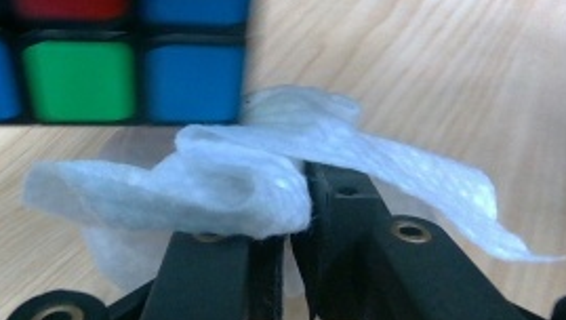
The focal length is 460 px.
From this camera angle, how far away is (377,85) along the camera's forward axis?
0.216 meters

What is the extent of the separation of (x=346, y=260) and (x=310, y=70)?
15.6 centimetres

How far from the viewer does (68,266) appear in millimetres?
151

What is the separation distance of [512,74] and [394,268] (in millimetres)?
192

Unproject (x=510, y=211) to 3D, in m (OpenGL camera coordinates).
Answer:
(0.082, -0.019, -0.173)

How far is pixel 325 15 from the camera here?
0.832 ft

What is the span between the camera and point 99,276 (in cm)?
14.8

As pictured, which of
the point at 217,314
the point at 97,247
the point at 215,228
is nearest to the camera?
the point at 217,314

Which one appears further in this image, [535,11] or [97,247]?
[535,11]

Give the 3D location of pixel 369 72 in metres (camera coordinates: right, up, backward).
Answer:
(0.041, 0.042, -0.222)

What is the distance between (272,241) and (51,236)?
0.113 metres

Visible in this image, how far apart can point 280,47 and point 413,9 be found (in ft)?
0.269

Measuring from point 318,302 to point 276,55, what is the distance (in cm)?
16.8

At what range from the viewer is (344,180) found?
0.086m

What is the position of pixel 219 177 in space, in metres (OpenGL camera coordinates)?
(-0.012, -0.003, -0.083)

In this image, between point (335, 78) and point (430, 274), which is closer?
point (430, 274)

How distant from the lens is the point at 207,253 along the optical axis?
0.221 ft

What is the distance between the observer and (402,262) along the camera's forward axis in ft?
0.217

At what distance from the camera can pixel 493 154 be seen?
191 mm

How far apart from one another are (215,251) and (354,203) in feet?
0.081

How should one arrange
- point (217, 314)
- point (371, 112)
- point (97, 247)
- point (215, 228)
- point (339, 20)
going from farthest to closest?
1. point (339, 20)
2. point (371, 112)
3. point (97, 247)
4. point (215, 228)
5. point (217, 314)

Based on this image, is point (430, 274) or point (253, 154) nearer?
point (430, 274)

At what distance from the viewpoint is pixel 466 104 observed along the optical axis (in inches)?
8.26
